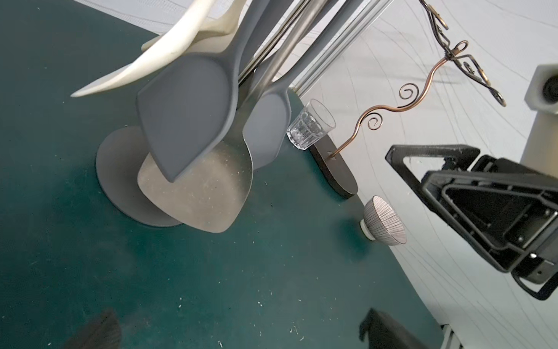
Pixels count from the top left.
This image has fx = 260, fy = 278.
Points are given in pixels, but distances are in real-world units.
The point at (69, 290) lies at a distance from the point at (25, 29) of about 31 centimeters.
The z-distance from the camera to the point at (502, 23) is 60 centimeters.
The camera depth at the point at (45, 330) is 16 centimeters.
